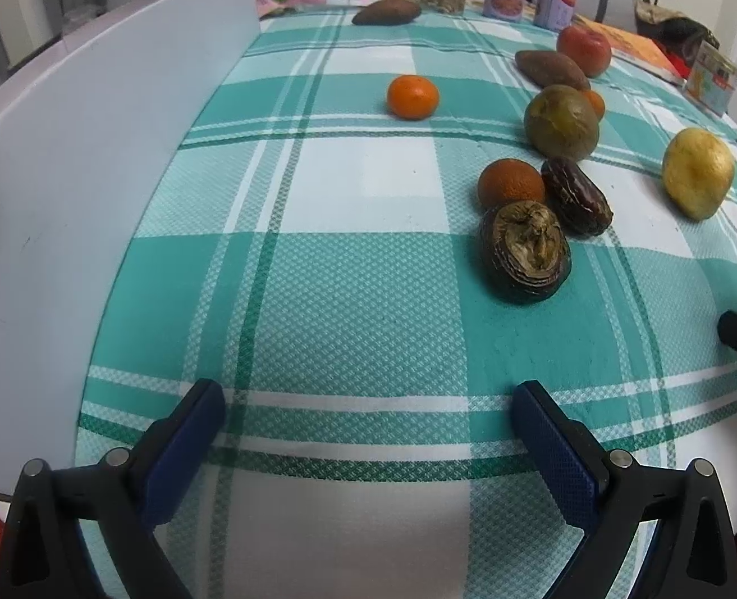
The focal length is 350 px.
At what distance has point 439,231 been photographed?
5.85 inches

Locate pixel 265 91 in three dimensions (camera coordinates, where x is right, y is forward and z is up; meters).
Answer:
(-0.080, 0.226, 0.161)

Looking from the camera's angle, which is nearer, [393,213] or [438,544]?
[438,544]

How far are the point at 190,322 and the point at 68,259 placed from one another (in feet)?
0.205

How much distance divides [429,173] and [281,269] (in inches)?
3.57

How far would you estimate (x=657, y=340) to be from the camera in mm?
118

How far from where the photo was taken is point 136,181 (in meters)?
0.149

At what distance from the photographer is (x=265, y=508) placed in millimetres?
93

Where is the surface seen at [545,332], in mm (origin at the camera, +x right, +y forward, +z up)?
(69, 123, -13)

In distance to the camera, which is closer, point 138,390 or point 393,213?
point 138,390

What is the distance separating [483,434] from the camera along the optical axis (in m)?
0.104

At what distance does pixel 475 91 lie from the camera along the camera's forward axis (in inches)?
8.77

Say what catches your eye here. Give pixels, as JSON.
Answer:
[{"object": "white board", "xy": [61, 228]}]

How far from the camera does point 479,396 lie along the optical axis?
4.37 inches

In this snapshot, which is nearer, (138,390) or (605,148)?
(138,390)

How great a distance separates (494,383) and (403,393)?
3.2 cm

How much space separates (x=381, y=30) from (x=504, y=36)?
0.162m

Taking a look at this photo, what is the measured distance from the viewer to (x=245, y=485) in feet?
0.315
